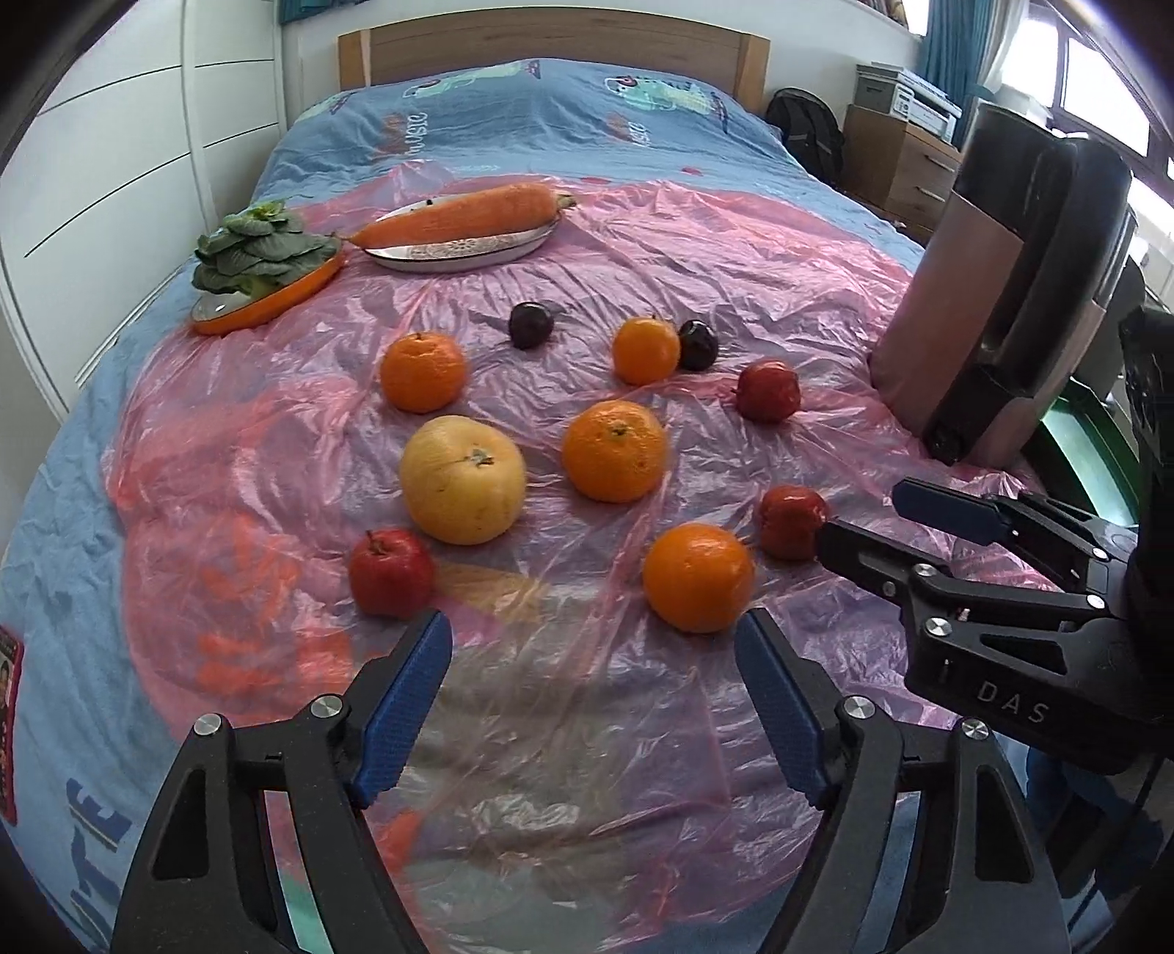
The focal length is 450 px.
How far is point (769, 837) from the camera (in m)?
0.105
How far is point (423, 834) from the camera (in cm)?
10.5
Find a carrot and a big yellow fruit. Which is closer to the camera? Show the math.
Carrot: pixel (519, 207), depth ≈ 34.1 cm
Big yellow fruit: pixel (462, 475), depth ≈ 15.9 cm
Depths: 15.9 < 34.1
Closer to the camera: big yellow fruit
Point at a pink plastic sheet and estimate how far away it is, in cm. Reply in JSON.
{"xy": [593, 787], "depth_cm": 12.0}
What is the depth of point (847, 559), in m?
0.134
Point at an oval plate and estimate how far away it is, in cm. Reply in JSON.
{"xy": [495, 249], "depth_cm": 31.4}
